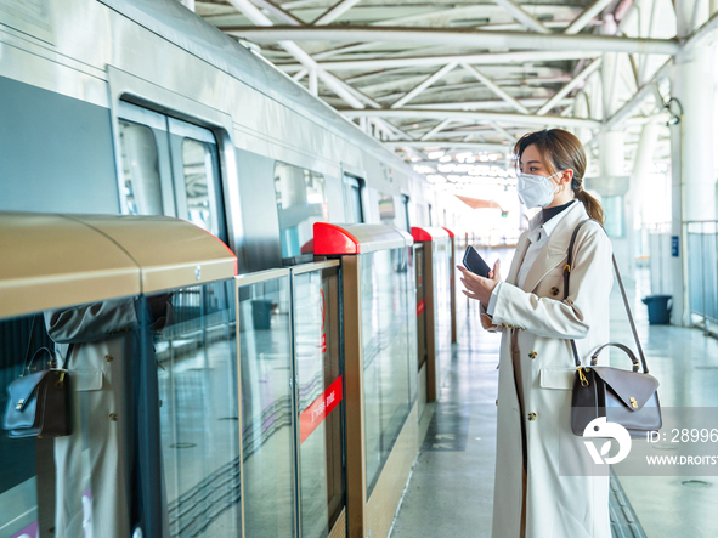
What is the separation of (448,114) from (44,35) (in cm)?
1921

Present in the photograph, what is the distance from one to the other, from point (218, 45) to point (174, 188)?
1.03 metres

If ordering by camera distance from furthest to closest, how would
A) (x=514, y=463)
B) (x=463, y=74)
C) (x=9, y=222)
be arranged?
1. (x=463, y=74)
2. (x=514, y=463)
3. (x=9, y=222)

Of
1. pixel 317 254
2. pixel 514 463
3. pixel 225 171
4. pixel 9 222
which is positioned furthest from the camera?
pixel 225 171

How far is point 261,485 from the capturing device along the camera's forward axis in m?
2.53

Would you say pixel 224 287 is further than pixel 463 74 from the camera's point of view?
No

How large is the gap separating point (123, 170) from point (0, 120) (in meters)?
0.92

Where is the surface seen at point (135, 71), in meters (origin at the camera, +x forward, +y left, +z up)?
(3.16, 1.04, 0.92)

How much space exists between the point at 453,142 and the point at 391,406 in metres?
31.2

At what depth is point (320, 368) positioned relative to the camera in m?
3.15

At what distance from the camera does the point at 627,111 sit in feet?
57.7

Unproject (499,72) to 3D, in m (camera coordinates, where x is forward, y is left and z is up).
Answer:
(24.32, -5.08, 7.10)

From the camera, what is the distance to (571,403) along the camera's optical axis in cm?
260

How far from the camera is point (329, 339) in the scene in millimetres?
3313

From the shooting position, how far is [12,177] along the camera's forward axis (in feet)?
7.56

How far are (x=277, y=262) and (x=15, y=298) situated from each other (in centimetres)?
398

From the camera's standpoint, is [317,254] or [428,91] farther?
[428,91]

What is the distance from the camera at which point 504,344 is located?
9.39 feet

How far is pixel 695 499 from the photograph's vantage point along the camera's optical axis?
14.8 feet

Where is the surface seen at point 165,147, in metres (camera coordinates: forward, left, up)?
(3.64, 1.03, 0.65)

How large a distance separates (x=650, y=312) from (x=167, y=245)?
12.5 m

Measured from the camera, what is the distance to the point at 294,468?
2815mm

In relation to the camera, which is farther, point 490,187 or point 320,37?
point 490,187
